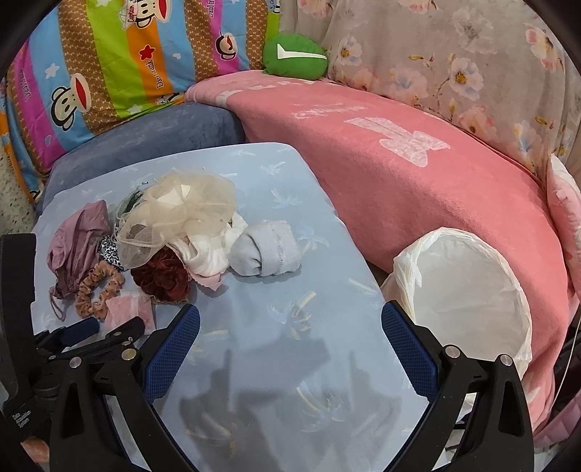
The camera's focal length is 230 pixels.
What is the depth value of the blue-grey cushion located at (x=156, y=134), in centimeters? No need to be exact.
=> Roughly 53 cm.
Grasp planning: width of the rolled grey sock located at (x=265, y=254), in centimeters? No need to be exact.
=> Looks like 7 cm.
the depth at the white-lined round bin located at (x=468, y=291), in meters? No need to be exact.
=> 0.30 m.
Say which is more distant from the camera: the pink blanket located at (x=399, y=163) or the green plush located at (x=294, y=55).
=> The green plush is farther.
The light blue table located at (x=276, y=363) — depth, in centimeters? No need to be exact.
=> Around 17 cm.
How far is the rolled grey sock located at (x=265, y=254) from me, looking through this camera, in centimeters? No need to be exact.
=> 20 cm.
